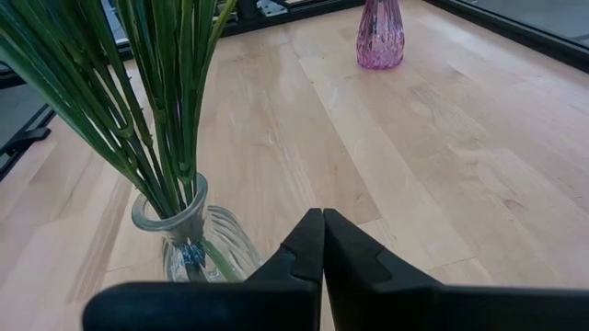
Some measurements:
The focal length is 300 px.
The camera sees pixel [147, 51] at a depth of 0.103 m.
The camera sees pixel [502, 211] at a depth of 0.232 m.
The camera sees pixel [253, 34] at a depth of 0.642 m.
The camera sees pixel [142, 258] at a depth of 0.253 m.
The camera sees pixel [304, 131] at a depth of 0.351 m.
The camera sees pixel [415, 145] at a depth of 0.303 m.
